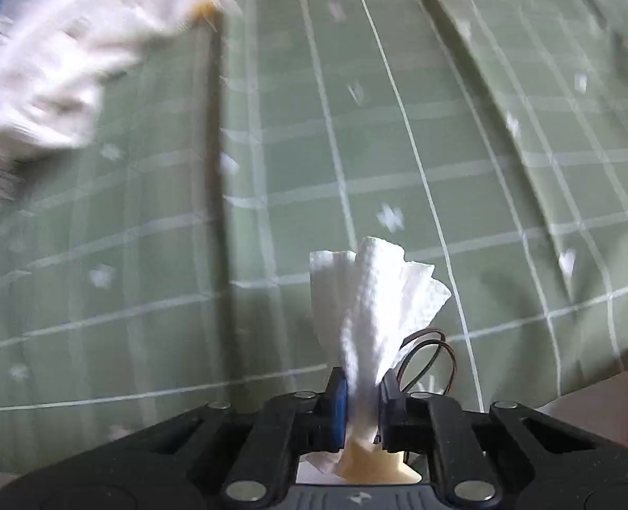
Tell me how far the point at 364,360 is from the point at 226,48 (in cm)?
27.9

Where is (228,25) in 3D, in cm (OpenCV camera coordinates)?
(-8.1, -20.3, 29.5)

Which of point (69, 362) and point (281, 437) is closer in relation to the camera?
point (281, 437)

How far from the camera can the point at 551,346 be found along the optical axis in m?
0.181

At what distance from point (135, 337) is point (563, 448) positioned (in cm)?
22.0

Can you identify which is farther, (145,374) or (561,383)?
(145,374)

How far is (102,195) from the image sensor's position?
25.0 cm

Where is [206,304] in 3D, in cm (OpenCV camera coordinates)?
(-6.2, 2.7, 21.4)

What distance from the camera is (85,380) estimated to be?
0.679 ft

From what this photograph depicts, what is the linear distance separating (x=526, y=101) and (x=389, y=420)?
254 mm

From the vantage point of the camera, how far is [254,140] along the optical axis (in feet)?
0.806

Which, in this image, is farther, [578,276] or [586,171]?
[586,171]

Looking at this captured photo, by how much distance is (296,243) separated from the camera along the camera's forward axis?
22.1 cm

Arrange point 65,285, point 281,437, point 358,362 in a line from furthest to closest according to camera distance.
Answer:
point 65,285 > point 358,362 > point 281,437

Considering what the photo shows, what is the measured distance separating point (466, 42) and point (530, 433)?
297 mm

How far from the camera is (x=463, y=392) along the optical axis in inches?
7.13

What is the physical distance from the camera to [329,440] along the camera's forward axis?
8.6 centimetres

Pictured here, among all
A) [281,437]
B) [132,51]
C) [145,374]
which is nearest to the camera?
[281,437]

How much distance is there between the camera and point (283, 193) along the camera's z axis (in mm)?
233

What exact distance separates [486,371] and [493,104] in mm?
183

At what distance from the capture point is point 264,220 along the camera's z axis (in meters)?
0.226

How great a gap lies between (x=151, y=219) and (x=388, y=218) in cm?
14.9

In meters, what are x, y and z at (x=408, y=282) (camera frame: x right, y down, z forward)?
(0.034, 0.010, 0.138)
